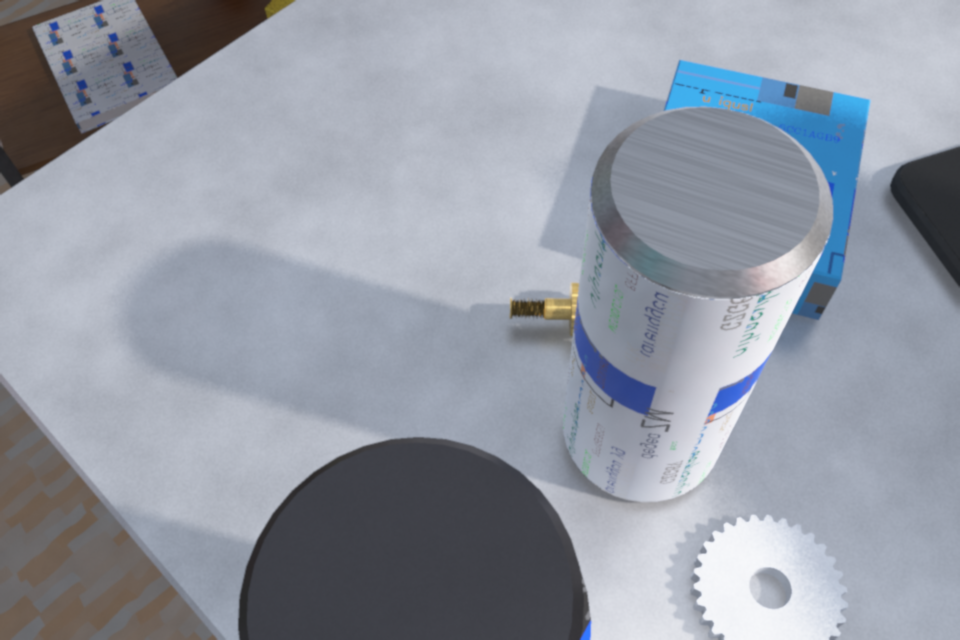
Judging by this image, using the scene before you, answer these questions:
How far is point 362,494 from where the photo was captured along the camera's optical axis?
0.17m

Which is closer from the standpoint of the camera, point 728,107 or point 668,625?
point 668,625

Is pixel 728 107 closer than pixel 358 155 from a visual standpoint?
Yes

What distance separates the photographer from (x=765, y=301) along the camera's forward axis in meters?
0.20

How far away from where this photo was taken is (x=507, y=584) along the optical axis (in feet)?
0.52

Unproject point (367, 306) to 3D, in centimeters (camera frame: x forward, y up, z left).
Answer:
(34.8, 0.5, 4.2)

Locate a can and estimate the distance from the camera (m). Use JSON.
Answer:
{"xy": [684, 291], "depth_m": 0.195}

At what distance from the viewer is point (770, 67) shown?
40.3 centimetres

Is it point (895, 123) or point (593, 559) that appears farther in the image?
point (895, 123)

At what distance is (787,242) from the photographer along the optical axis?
0.20 m

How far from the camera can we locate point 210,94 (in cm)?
40.4

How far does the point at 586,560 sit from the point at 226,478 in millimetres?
123

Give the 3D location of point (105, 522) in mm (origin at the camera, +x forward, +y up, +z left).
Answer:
(1176, -255, 472)

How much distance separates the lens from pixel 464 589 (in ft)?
0.52

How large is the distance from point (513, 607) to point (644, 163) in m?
0.10

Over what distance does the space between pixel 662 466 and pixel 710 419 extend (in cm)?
3.1

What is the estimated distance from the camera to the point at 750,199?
7.92 inches

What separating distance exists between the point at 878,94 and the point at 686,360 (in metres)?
0.24
